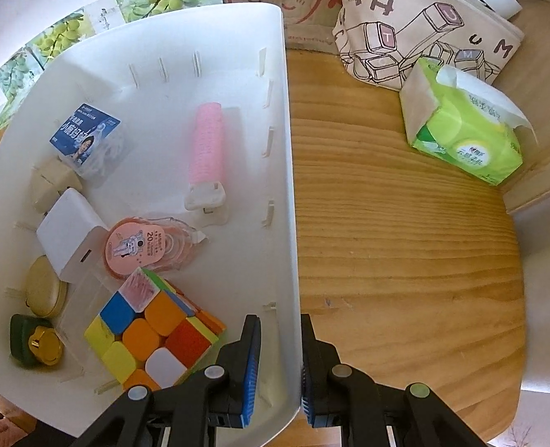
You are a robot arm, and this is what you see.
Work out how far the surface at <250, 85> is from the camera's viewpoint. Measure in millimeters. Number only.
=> 241
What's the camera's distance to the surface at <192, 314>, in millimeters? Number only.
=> 134
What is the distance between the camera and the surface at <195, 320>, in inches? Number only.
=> 5.1
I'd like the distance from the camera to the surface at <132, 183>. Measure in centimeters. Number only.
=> 19.8
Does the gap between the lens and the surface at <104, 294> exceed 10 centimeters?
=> Yes.
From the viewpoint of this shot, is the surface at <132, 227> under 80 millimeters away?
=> No.
